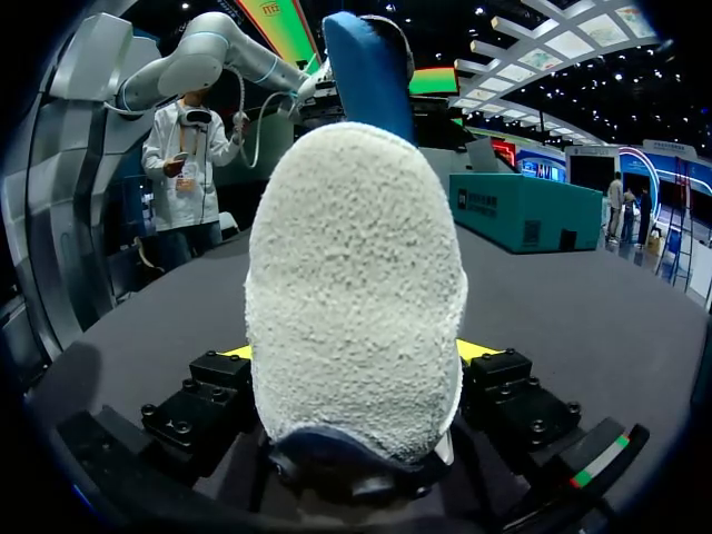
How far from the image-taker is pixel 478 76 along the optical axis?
468.8 cm

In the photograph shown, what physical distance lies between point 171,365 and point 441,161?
2.697 metres

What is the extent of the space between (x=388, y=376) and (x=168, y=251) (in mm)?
1148

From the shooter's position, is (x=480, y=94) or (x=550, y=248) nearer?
(x=550, y=248)

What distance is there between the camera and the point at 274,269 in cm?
5.7

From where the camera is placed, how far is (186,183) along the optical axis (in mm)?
806

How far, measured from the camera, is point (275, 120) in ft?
7.265

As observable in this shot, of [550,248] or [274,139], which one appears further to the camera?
[274,139]

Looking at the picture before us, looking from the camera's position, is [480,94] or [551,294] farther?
[480,94]

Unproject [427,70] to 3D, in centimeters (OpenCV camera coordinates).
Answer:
(190.0, -509.8, 475.8)

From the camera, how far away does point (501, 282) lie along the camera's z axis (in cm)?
26.0

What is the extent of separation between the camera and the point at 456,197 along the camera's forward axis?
611 millimetres

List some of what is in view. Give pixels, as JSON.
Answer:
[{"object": "insole", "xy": [367, 79]}]

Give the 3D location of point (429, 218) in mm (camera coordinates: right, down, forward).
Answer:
(18, -10, 56)

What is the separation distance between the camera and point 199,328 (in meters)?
0.181

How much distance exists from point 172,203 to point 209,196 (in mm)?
203

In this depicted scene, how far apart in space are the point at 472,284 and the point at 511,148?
24.573 feet

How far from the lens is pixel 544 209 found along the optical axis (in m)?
0.323
